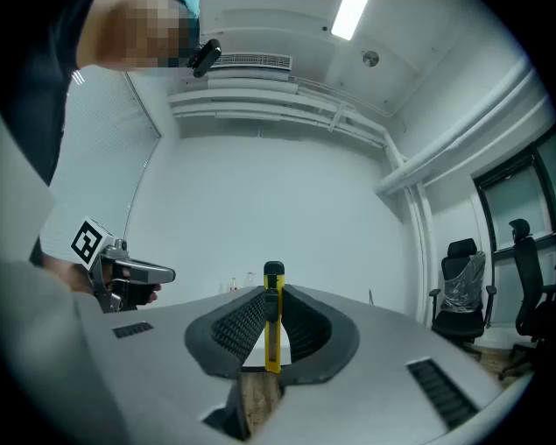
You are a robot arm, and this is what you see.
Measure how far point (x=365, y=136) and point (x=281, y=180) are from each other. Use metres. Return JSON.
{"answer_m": 1.50}

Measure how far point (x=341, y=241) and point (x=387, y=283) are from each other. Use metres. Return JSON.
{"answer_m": 0.90}

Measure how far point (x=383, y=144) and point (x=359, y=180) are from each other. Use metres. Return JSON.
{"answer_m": 0.84}

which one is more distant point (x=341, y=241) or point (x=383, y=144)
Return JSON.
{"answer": "point (x=383, y=144)"}

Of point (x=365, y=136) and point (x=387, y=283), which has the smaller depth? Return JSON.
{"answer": "point (x=387, y=283)"}

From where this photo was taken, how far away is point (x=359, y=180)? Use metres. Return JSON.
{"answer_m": 1.68}

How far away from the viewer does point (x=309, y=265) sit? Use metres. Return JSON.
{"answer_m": 1.25}

